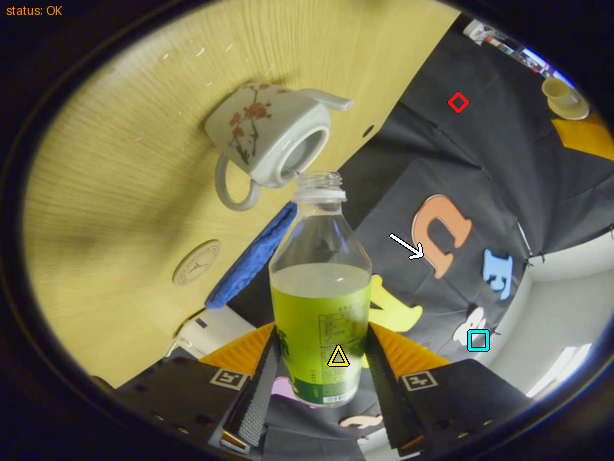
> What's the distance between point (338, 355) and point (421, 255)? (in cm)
74.6 centimetres.
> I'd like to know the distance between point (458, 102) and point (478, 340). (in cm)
142.3 centimetres.
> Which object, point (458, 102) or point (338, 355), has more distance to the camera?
Point (458, 102).
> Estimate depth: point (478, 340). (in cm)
70.6 centimetres.
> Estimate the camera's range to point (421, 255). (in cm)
70.2 centimetres.
